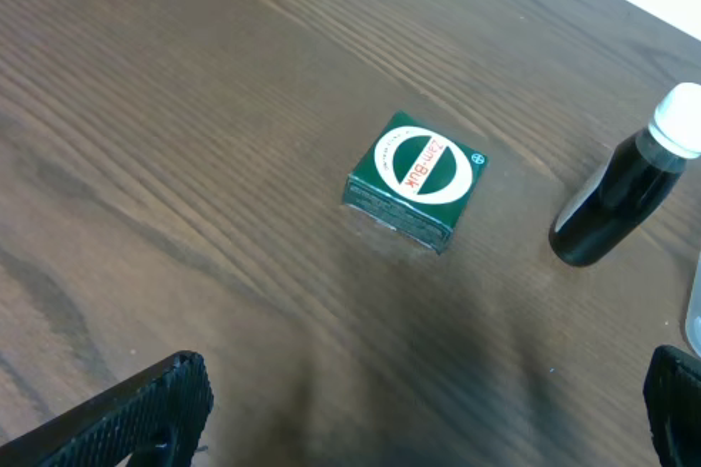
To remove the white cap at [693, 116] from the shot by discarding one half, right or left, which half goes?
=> right
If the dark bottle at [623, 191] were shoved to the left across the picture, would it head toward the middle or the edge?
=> the middle
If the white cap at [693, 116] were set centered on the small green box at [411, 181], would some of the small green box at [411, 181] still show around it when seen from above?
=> yes
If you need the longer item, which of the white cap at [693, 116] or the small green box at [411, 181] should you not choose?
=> the white cap
